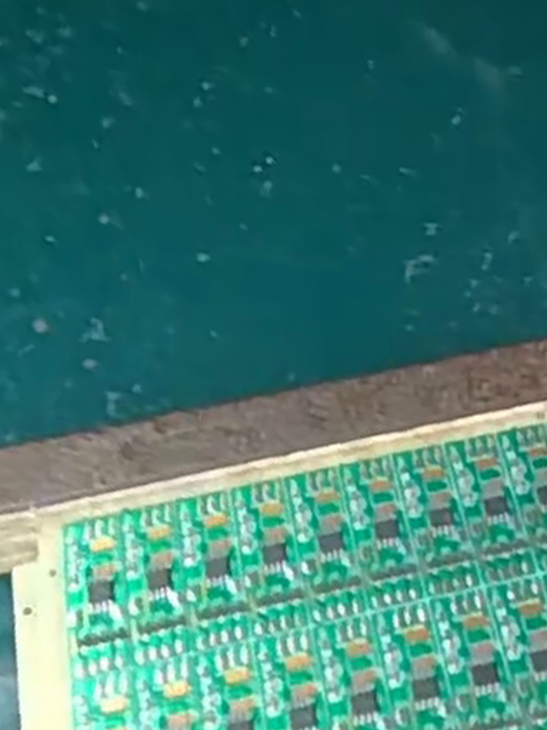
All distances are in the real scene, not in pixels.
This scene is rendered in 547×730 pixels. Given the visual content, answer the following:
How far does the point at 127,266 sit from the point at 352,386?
0.090 metres

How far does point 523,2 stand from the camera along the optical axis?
0.343 metres

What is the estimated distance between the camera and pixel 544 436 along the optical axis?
9.06 inches

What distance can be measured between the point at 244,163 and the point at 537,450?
0.131 m

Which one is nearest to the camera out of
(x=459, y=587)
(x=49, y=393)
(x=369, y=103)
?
(x=459, y=587)

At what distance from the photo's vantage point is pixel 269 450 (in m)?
0.226

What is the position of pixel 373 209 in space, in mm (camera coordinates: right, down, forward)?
(29, -45, 297)

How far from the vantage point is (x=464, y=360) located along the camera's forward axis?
9.11 inches

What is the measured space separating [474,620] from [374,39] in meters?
0.200

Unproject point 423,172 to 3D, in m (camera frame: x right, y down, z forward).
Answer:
(0.045, -0.057, 0.302)

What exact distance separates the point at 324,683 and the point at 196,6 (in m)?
0.237

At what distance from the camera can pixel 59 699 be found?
0.214 meters

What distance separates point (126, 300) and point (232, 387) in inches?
1.68

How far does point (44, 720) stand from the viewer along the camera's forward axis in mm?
214

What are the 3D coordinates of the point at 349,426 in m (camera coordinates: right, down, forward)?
(0.017, 0.013, 0.227)

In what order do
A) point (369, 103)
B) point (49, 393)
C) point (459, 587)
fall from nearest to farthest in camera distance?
point (459, 587)
point (49, 393)
point (369, 103)

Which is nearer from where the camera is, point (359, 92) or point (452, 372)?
point (452, 372)

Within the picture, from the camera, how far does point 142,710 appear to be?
0.210m

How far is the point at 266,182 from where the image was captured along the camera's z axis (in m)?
0.305

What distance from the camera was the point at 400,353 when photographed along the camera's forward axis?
26.9 centimetres

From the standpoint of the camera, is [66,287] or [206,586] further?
[66,287]

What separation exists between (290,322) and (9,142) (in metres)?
0.113
